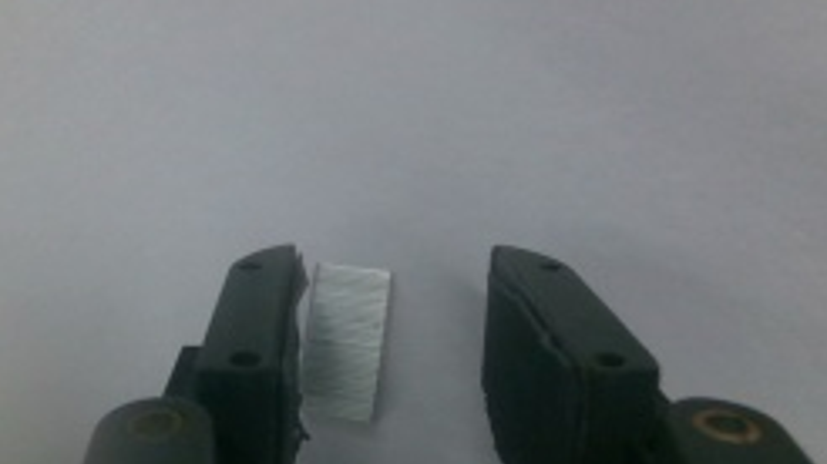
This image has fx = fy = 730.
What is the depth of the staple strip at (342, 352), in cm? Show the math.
Physical size ≈ 2.6 cm
Edge pixels: (336, 417), (352, 266)
Apparent size = √((352 - 336)² + (417 - 266)²) = 152 px
Distance = focal length · physical size / apparent size = 730 · 2.6 / 152 = 12.5 cm
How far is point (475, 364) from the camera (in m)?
0.122
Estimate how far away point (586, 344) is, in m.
0.075
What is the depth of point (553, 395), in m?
0.077
